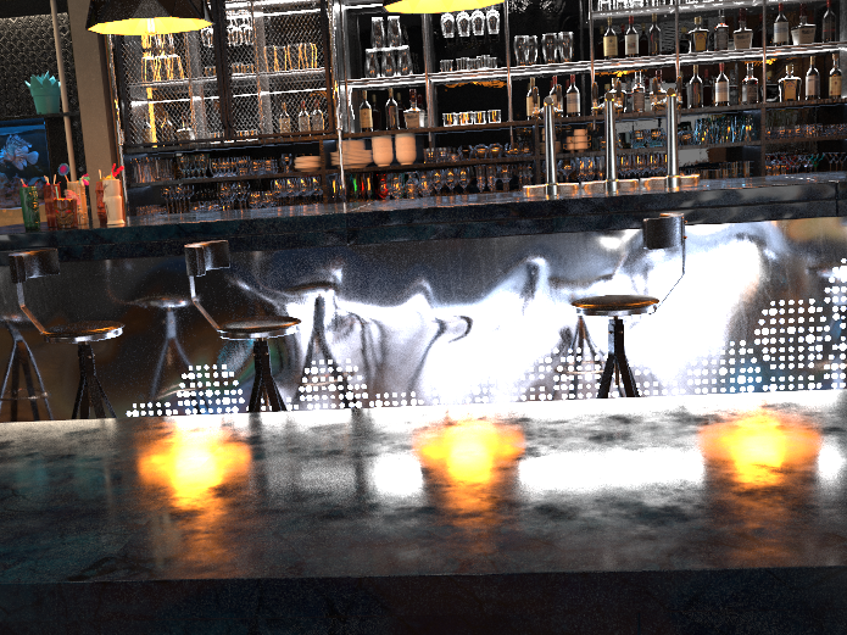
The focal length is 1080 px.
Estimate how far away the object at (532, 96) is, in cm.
757.3
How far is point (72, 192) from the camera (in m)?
5.173
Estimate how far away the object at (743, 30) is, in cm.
731.2
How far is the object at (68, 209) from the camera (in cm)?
500.8
